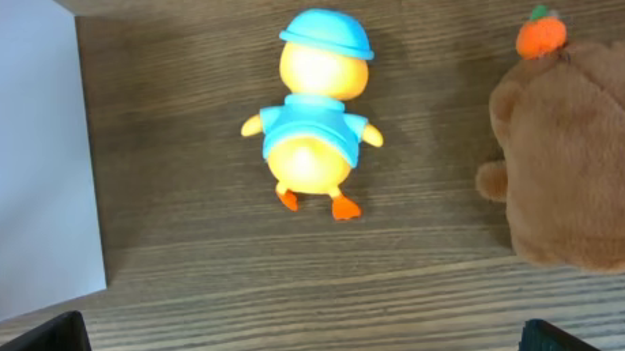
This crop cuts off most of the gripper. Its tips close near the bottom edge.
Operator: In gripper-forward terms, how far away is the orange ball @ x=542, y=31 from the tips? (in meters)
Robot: 0.158 meters.
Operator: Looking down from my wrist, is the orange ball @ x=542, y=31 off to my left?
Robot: No.
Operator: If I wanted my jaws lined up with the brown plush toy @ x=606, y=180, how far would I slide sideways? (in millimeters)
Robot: Right: 120 millimeters.
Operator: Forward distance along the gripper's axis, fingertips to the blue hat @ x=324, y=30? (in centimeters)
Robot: 17.5 centimeters.
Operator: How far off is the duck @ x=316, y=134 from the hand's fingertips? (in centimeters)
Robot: 14.4 centimeters.
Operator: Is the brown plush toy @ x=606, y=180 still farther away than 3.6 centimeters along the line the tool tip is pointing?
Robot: Yes.
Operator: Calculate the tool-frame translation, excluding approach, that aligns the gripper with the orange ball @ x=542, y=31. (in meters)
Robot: Right: 0.115 meters and up: 0.044 meters.
